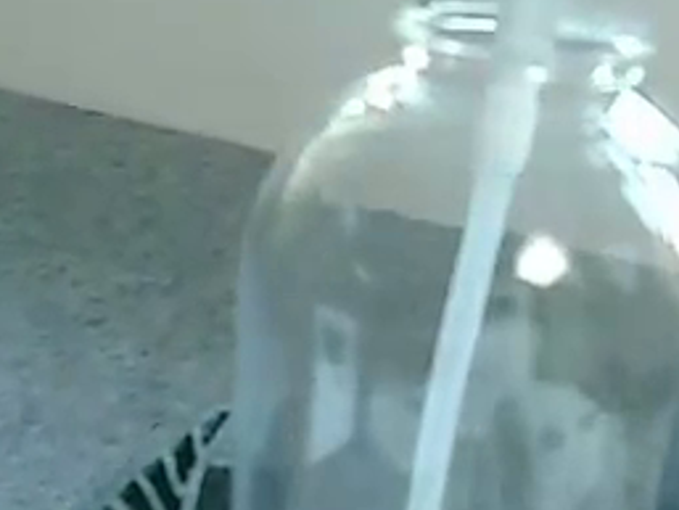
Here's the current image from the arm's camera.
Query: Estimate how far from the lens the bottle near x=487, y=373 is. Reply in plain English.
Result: Looking through the camera, the bottle near x=487, y=373 is about 0.092 m away.
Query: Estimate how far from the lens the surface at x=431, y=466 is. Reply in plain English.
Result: Looking through the camera, the surface at x=431, y=466 is about 0.093 m away.
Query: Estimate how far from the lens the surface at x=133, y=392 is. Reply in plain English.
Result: Looking through the camera, the surface at x=133, y=392 is about 0.391 m away.
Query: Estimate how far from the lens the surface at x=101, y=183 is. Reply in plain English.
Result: Looking through the camera, the surface at x=101, y=183 is about 0.500 m away.
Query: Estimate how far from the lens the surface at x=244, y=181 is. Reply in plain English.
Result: Looking through the camera, the surface at x=244, y=181 is about 0.495 m away.
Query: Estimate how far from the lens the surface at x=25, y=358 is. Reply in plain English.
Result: Looking through the camera, the surface at x=25, y=358 is about 0.409 m away.
